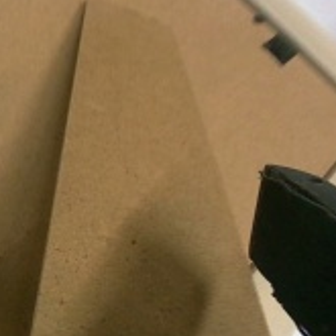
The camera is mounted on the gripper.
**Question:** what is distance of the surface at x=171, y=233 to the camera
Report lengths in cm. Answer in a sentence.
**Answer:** The camera is separated from the surface at x=171, y=233 by 10.4 cm.

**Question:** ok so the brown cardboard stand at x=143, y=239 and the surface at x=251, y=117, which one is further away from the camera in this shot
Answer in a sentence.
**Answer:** Checking the brown cardboard stand at x=143, y=239 against the surface at x=251, y=117, the farther from the camera turns out to be the surface at x=251, y=117.

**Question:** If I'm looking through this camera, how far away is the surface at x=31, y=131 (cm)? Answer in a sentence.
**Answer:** From where the picture was taken, the surface at x=31, y=131 is about 15.2 cm away.

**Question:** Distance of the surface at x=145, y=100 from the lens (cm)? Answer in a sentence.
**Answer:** The surface at x=145, y=100 has a depth from the camera of 15.7 cm.

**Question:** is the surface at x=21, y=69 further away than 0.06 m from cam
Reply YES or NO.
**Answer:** YES

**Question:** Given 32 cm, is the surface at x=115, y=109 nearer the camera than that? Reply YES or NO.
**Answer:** YES

